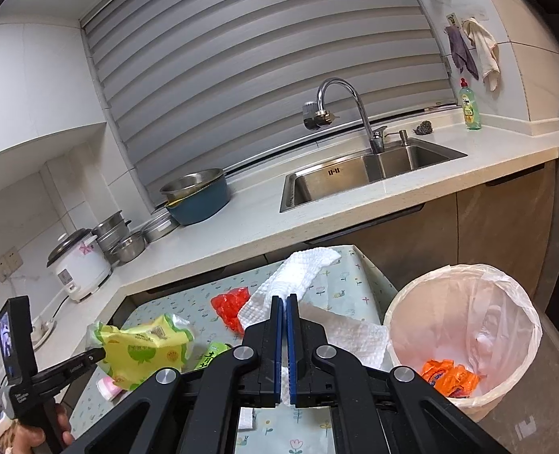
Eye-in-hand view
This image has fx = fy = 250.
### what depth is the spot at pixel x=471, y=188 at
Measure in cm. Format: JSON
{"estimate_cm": 48.4}

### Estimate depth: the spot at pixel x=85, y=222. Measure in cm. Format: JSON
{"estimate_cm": 104.8}

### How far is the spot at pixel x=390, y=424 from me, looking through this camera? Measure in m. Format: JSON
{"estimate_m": 0.052}

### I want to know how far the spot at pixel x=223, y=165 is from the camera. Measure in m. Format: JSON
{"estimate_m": 1.132}

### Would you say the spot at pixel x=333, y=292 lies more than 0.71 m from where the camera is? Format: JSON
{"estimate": false}

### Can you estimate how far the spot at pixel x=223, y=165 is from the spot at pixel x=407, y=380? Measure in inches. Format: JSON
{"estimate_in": 45.9}

